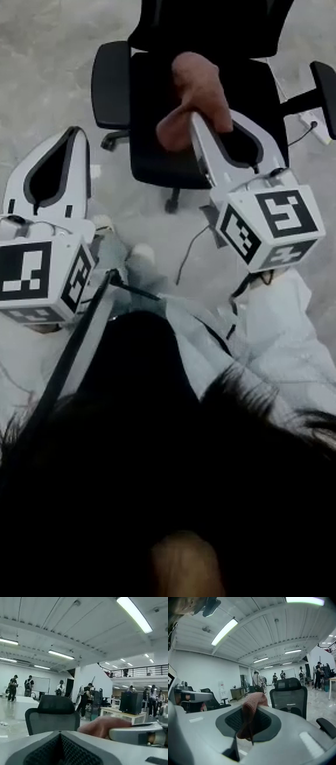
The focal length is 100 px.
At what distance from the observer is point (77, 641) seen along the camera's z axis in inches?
136.36

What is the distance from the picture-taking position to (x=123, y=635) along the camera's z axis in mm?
2890

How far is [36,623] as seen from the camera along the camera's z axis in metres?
2.373

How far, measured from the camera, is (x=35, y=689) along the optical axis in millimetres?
4501

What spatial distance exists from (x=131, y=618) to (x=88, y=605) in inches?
37.65

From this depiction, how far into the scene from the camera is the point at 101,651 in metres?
4.183

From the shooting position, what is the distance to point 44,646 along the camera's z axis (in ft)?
12.786

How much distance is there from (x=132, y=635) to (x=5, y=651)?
560.4 centimetres

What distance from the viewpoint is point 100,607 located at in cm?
190.6

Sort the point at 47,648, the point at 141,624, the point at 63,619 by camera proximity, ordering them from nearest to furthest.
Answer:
the point at 141,624, the point at 63,619, the point at 47,648

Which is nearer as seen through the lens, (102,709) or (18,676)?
(102,709)

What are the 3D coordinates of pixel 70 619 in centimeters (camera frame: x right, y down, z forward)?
(-27.5, -161.9, 229.9)

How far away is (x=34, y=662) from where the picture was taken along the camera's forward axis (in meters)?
4.726

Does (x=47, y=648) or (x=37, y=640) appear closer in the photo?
(x=37, y=640)

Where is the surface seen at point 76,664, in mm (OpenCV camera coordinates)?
(-376, -910, 5171)

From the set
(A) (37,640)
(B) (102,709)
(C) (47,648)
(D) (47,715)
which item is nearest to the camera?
(D) (47,715)

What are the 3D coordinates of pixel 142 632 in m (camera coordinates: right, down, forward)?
(1.608, -1.263, 2.392)

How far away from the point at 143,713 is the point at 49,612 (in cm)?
357.6

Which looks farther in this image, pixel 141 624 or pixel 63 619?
pixel 63 619

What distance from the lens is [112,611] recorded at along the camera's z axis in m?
1.990

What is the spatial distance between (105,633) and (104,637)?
21.8 centimetres

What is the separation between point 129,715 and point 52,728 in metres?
1.971

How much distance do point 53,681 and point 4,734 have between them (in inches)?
163.81
